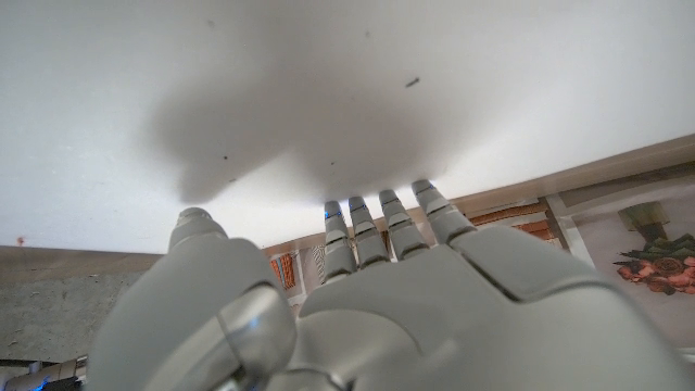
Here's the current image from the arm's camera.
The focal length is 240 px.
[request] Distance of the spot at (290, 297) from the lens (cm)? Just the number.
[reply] 87.3
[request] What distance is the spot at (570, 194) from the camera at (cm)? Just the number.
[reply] 42.0
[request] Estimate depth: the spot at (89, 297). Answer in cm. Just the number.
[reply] 62.2
